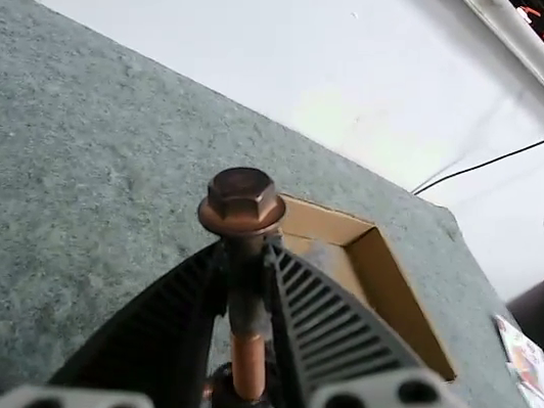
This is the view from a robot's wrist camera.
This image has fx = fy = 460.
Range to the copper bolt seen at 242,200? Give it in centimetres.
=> 10.7 cm
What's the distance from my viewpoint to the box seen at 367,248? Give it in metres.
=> 0.451 m
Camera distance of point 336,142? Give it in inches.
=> 24.5 in
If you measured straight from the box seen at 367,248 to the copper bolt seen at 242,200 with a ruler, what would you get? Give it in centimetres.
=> 36.1 cm
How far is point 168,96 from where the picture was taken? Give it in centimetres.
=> 42.7 cm
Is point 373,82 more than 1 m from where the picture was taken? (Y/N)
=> N
